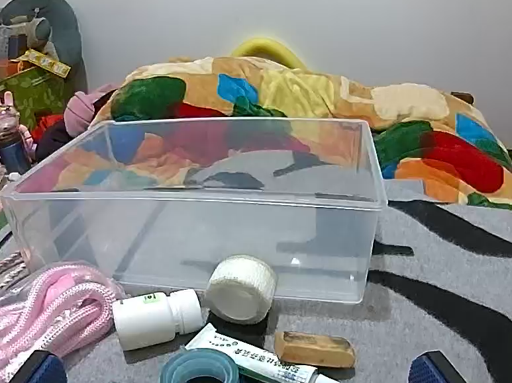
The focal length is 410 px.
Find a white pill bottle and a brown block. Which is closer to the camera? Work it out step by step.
White pill bottle: at (157, 316), depth ≈ 22.3 cm
Brown block: at (315, 348), depth ≈ 19.7 cm
Comparison: 19.7 < 22.3
Answer: brown block
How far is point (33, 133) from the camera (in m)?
1.234
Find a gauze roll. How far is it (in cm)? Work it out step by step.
Pixel: (242, 288)
Edge pixels: (230, 322), (253, 256)
Apparent size = √((253 − 230)² + (322 − 256)²) = 70 px
Actual size ≈ 4.2 cm
Depth = focal length × actual size ÷ apparent size = 410 × 4.2 ÷ 70 = 24.6 cm
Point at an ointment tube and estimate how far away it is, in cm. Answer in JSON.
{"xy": [269, 362], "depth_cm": 20.1}
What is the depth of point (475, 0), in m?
1.273
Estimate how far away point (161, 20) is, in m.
1.642
